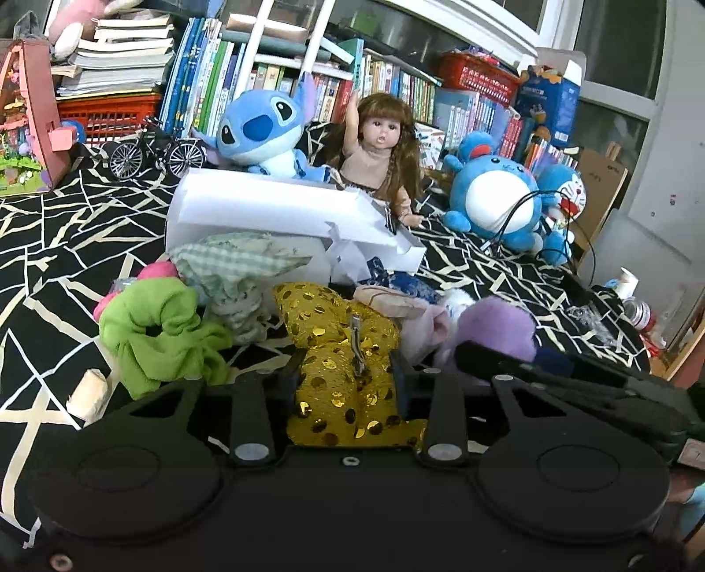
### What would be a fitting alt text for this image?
A black gripper reaches towards a pile of colourful fabric items on a patterned cloth, with toys and books behind.

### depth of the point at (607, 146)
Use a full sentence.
The point at (607, 146) lies at roughly 29.7 inches from the camera.

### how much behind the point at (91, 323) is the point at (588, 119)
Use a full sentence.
The camera's distance to the point at (588, 119) is greater than its distance to the point at (91, 323) by 23.9 inches.

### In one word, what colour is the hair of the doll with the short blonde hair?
Brown

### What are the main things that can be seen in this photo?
A doll, several plush toys, a toy bicycle, rows of books, red baskets, a white box, colourful fabric items and a black gripper are in view.

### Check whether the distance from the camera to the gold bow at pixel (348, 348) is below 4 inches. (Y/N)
N

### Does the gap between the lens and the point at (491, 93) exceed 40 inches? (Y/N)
N

